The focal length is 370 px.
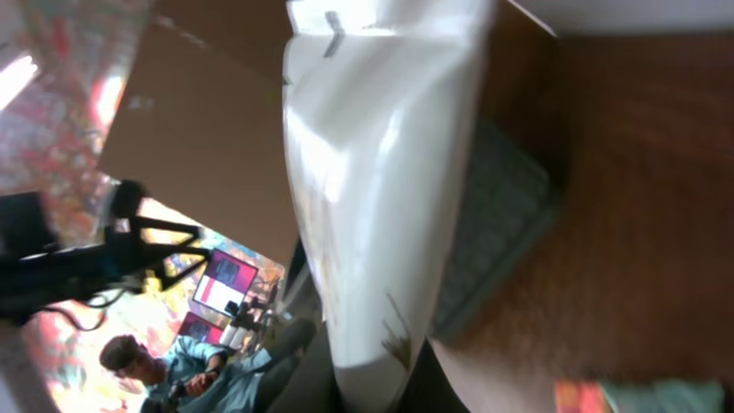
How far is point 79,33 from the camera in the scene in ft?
7.318

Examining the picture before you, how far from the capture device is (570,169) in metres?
0.556

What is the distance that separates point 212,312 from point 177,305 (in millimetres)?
302

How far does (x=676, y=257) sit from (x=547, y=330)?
16.0 centimetres

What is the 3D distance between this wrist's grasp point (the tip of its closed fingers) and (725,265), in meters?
0.393

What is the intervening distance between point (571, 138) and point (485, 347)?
0.351m

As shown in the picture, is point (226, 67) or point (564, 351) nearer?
point (564, 351)

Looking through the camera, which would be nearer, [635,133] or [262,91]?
[635,133]

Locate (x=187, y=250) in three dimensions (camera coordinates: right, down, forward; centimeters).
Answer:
(-23.0, 5.9, 48.4)

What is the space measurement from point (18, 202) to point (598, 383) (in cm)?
62.2

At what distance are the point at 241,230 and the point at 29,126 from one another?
2.418m

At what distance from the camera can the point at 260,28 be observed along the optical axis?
79.0 cm

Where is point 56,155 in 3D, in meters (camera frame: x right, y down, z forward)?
(-2.085, -0.338, 2.503)

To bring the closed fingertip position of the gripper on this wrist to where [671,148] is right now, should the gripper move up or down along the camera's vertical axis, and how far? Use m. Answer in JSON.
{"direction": "up", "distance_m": 0.100}

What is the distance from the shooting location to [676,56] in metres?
0.482

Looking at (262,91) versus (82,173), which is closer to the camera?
(262,91)

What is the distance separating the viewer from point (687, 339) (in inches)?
12.71

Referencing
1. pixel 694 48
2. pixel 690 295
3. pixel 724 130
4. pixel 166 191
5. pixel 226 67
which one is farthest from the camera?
pixel 166 191

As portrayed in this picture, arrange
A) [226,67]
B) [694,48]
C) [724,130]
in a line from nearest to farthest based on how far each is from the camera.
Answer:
1. [724,130]
2. [694,48]
3. [226,67]

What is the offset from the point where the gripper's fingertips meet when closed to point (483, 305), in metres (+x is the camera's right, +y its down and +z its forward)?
(0.188, 0.123, 0.487)

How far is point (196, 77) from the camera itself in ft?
2.686

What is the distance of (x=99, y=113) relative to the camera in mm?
2433

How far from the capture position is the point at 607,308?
1.316 feet

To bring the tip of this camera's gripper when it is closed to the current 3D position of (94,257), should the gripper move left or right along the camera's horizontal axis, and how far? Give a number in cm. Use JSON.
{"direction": "left", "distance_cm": 29.3}

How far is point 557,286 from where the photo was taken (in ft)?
1.553

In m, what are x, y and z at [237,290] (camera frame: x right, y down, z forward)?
(-0.875, 0.596, 2.586)

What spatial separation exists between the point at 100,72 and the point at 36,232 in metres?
2.505
